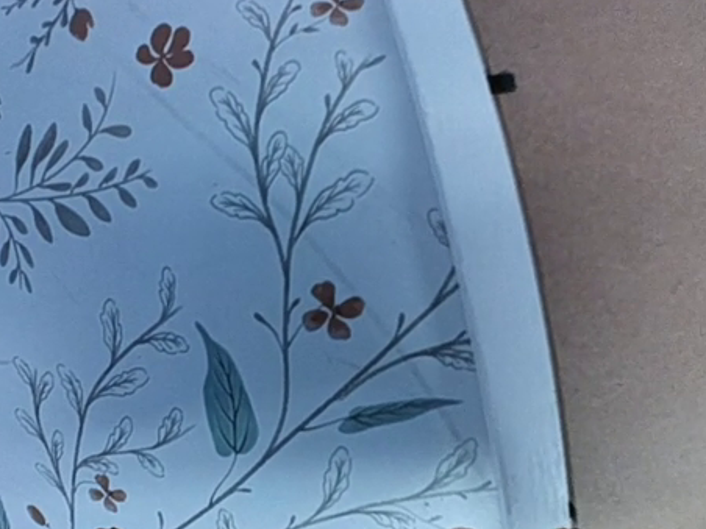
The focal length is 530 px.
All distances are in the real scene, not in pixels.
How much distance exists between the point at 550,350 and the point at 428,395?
0.102 feet

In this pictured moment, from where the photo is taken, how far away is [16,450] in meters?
0.136

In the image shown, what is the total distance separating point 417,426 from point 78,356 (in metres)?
0.093

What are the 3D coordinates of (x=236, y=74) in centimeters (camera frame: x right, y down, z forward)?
(-2.8, -4.7, 12.4)

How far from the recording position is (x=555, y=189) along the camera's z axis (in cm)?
11.3

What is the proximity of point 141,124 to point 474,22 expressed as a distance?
8.6cm

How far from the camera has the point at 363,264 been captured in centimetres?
12.4

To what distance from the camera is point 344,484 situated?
12.7 centimetres

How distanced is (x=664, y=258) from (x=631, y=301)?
1.3 centimetres

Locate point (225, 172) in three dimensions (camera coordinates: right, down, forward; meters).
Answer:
(-0.031, -0.023, 0.126)

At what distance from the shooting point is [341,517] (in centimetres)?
12.8

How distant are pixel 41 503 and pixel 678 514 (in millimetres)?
186

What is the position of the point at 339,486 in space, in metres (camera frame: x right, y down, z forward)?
(-0.003, 0.056, 0.127)

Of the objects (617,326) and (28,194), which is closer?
(617,326)

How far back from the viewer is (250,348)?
0.418ft

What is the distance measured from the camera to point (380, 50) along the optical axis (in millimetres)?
121

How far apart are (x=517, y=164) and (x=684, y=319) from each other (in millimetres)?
54

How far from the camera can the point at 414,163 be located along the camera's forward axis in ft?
0.399

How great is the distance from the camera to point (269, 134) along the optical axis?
0.124m
